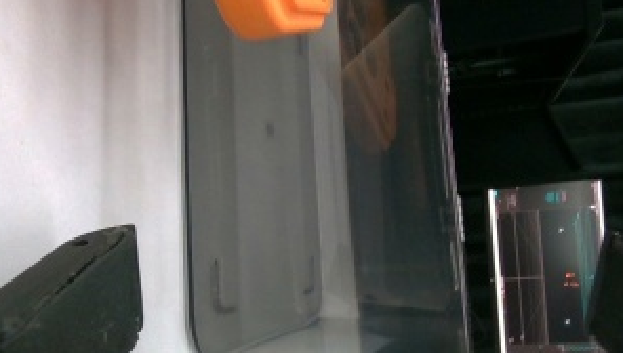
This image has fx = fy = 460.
distant one of pixel 234,139, pixel 411,330:
pixel 234,139
farthest of pixel 352,305 and pixel 205,40:
pixel 205,40
pixel 491,36 depth beyond pixel 47,152:
1.20m
pixel 173,309 camera range:
0.16m
